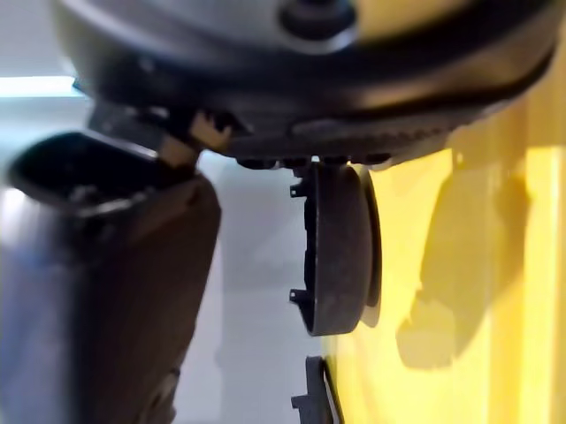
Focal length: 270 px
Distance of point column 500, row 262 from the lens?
9.2 centimeters
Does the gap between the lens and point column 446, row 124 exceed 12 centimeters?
no
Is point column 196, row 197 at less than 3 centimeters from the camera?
no
